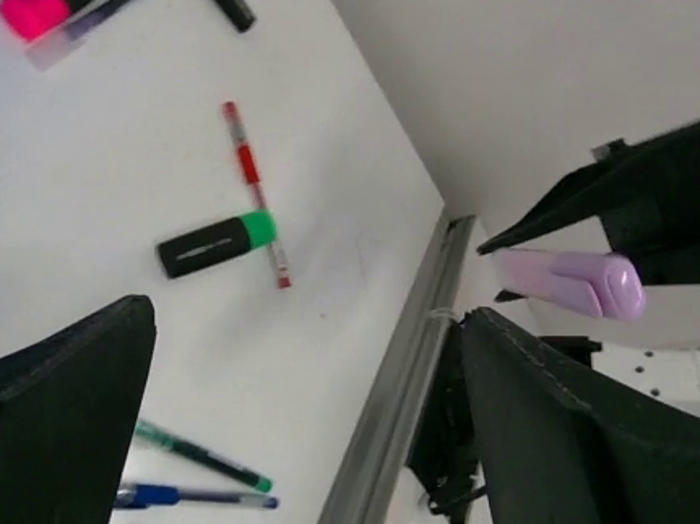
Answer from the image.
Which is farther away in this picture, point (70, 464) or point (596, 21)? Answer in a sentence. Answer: It's point (596, 21).
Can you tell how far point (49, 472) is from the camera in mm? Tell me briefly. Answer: Depth: 96 mm.
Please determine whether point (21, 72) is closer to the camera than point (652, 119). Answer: Yes
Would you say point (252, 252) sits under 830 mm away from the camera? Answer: Yes
